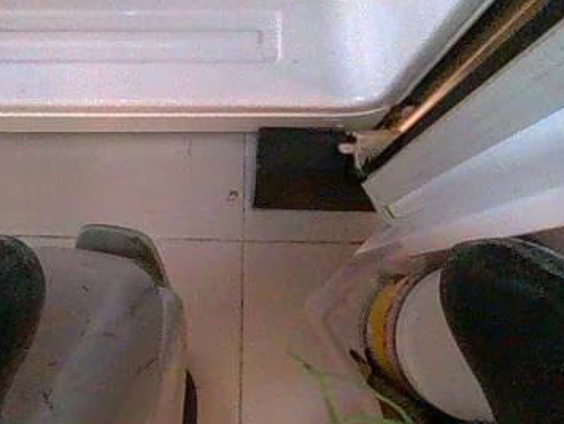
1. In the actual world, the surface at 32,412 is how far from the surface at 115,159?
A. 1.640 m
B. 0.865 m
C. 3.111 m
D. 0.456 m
D. 0.456 m
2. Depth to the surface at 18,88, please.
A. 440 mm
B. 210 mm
A. 440 mm
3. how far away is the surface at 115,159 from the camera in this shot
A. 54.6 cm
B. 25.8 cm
A. 54.6 cm
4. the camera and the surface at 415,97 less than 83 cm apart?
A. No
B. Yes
B. Yes
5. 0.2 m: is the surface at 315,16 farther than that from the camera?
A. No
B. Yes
B. Yes
